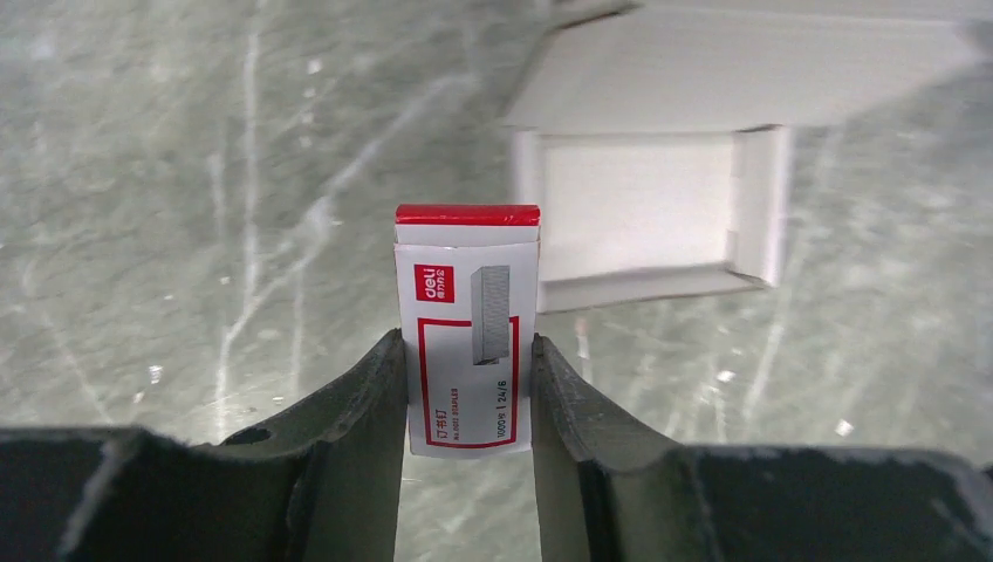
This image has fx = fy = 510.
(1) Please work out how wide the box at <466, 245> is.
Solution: 3.4 cm
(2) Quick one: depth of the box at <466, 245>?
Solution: 12.4 cm
